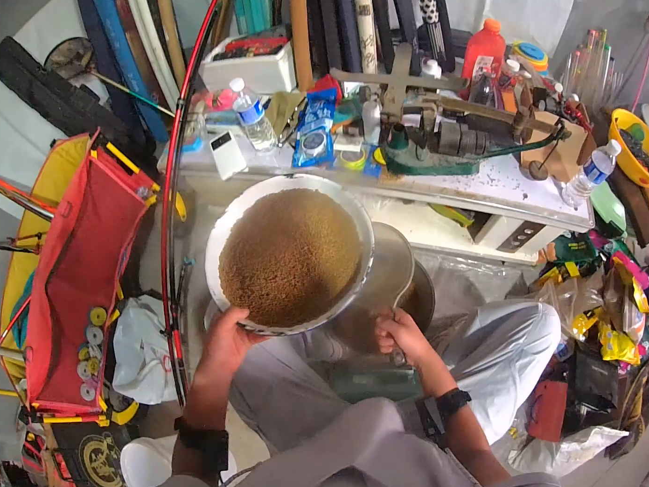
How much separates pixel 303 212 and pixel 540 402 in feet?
3.105

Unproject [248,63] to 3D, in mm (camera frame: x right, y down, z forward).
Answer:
(-225, -502, 667)

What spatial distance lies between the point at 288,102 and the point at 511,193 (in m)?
0.603

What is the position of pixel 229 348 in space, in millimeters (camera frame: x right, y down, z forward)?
(-138, 147, 371)

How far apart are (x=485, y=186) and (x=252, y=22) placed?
39.05 inches

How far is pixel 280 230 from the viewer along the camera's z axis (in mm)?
461

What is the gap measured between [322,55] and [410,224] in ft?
1.964

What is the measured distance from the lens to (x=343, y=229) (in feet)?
1.494

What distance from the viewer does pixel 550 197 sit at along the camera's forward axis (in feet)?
1.725

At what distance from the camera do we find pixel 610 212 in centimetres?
51.5

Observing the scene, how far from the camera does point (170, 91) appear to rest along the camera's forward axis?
1.052 m

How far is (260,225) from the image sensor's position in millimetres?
472

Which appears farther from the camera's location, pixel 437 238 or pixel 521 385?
pixel 437 238

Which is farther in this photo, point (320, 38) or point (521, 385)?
point (320, 38)

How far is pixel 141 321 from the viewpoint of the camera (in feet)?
2.984

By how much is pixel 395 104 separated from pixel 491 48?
15.40 inches

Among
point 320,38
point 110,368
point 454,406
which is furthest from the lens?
point 110,368

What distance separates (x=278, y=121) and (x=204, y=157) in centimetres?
25.3

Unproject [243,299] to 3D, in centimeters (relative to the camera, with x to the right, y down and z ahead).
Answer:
(-12.9, 8.7, 43.3)

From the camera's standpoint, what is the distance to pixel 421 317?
0.813 m

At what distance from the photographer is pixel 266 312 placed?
41.7cm

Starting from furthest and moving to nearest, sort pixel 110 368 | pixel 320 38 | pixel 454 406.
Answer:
pixel 110 368 → pixel 320 38 → pixel 454 406

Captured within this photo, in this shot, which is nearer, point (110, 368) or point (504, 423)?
point (504, 423)
